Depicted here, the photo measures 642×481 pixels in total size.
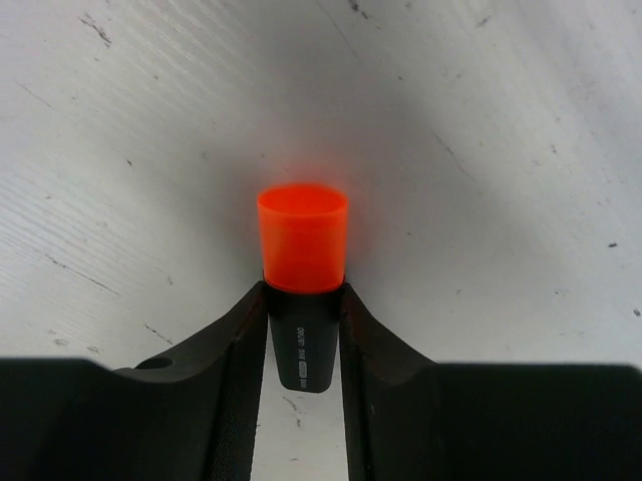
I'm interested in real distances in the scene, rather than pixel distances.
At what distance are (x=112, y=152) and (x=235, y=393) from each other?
3.26 inches

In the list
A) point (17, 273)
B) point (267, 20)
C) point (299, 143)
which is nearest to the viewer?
point (267, 20)

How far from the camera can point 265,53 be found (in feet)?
0.318

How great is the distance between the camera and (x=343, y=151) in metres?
0.113

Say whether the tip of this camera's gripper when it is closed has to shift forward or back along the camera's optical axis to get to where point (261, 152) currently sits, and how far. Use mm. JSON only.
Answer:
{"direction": "back", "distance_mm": 34}

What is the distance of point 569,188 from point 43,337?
0.227 m

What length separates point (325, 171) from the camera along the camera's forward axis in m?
0.118

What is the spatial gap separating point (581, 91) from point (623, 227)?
0.052 metres

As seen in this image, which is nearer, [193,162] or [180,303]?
[193,162]

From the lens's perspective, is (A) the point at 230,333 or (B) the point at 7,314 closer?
(A) the point at 230,333

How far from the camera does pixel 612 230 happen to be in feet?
0.410

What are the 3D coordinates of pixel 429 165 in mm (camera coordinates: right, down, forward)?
(32, -24, 114)

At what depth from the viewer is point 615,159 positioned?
0.109 m

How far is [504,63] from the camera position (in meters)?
0.095

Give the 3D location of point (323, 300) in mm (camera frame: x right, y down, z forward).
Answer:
(1, 18, 136)

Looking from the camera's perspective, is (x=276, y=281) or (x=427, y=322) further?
(x=427, y=322)

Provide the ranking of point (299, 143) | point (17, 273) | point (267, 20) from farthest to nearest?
point (17, 273)
point (299, 143)
point (267, 20)

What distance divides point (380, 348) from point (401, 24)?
7.4 cm

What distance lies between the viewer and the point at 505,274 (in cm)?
14.0

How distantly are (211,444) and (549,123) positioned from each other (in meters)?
0.110

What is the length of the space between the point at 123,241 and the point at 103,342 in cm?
7.3

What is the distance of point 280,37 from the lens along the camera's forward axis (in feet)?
0.309

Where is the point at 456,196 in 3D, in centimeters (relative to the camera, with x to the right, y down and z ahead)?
(4.2, -1.5, 12.1)

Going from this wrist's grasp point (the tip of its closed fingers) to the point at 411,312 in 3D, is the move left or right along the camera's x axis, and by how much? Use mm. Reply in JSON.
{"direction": "right", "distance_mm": 42}

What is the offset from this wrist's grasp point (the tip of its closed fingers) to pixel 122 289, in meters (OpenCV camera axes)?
(-0.074, 0.001, 0.010)

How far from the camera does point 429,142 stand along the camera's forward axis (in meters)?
0.110

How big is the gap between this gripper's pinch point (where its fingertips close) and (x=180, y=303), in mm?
54
